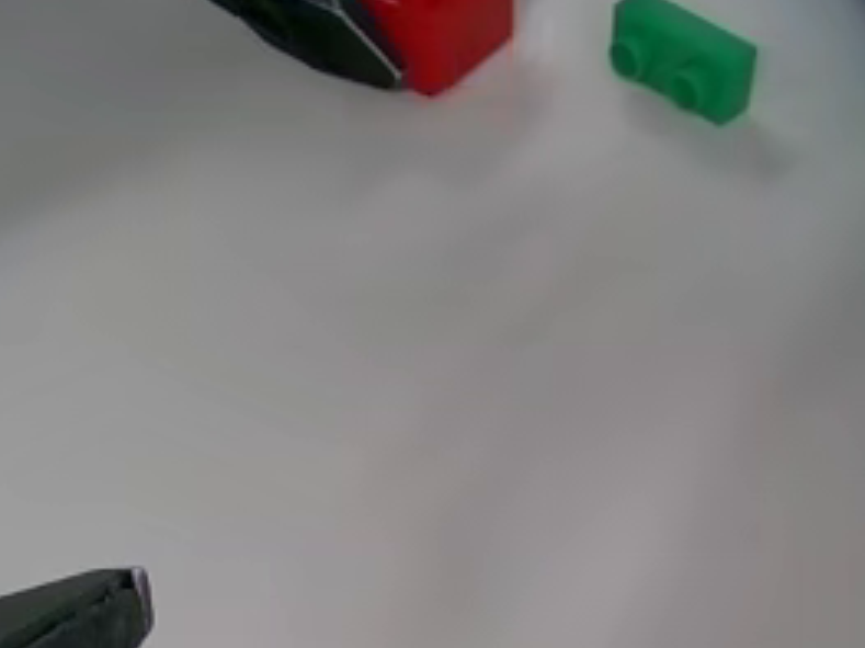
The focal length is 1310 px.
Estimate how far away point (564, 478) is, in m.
0.221
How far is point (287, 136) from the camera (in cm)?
26.9
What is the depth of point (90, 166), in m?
0.262
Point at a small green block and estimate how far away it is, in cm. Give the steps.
Location: (672, 50)
Edges: (615, 24), (750, 92)
Apparent size = sqrt((750 - 615)^2 + (92 - 24)^2) = 151 px
Real size: about 3.3 cm
Depth = focal length * real size / apparent size = 1310 * 3.3 / 151 = 28.6 cm
